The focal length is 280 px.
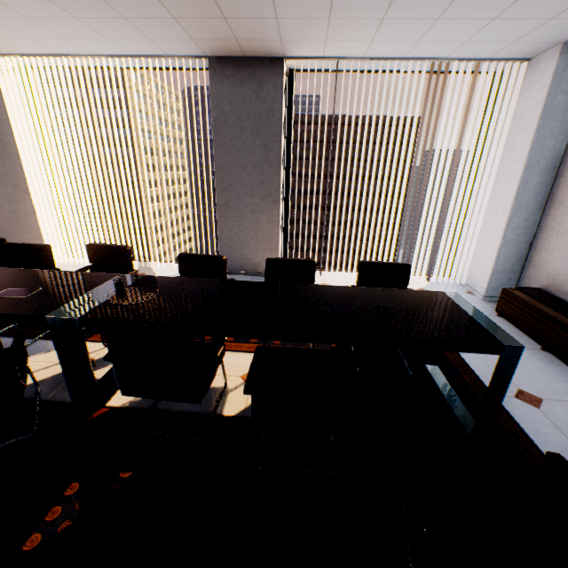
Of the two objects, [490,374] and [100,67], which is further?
[100,67]

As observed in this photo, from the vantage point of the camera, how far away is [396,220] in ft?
194

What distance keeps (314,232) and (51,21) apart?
59.5 m

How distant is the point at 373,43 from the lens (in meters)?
3.16

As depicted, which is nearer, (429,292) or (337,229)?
(429,292)

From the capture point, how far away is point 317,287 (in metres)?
2.39

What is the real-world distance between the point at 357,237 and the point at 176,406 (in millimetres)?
61964

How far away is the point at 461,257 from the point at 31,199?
23.2ft

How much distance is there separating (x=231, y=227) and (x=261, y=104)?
1755 millimetres

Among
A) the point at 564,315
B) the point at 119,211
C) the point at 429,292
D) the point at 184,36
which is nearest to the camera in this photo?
the point at 429,292

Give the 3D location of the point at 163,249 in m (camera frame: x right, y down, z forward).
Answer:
(-30.83, -8.76, 72.81)

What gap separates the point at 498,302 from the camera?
369cm

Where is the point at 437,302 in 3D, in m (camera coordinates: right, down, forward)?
(1.18, 0.14, 2.18)

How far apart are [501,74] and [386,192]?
58206 mm

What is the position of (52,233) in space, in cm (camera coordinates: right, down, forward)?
(-405, -88, 497)

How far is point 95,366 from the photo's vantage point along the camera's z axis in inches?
98.7

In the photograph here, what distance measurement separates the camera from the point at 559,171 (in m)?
3.42

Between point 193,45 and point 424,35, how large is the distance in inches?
102

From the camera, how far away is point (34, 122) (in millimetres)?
4527

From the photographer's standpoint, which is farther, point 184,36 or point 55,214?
point 55,214

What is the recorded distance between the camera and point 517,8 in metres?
2.43

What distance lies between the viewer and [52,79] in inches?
2200

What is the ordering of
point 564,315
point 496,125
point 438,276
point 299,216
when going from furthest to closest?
point 299,216, point 438,276, point 496,125, point 564,315
